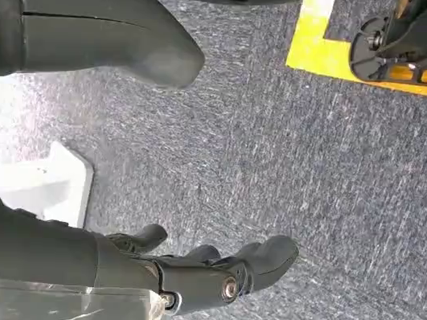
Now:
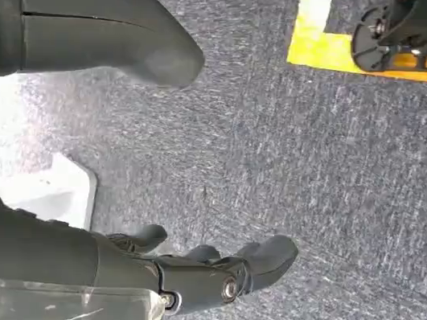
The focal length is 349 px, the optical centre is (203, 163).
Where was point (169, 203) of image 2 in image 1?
[163, 197]
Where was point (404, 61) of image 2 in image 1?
[400, 73]
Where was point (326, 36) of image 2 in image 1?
[326, 42]
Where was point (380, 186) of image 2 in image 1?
[370, 194]
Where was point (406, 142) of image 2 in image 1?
[398, 153]
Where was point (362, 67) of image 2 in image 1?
[359, 76]
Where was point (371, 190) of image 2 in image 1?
[361, 198]
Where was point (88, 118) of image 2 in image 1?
[86, 108]
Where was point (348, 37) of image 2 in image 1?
[347, 45]
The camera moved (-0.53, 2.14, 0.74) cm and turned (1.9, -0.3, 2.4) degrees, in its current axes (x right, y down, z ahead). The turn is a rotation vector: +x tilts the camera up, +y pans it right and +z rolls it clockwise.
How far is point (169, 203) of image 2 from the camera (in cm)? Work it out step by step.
Match in image 1: (163, 197)
Lens distortion: small
Without the rotation = (163, 197) rotated by (-1.9, 0.3, -2.4) degrees = (166, 210)
Parallax in y = 210 - 203 = 7 px, too small to triangulate
Estimated depth ~ 88.9 cm
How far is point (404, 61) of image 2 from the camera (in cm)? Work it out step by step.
Match in image 1: (400, 73)
Lens distortion: small
Without the rotation = (400, 73) rotated by (-1.9, 0.3, -2.4) degrees = (397, 77)
Parallax in y = 77 - 61 = 16 px
Pixels from centre = 77 - 163 = -86 px
Depth = (focal length * move down - pixels from centre * move ahead) / parallax = (349 * 2.14 - (-86) * 0.74) / 16 = (746.86 - (-63.64)) / 16 = 810.5 / 16 = 50.7 cm
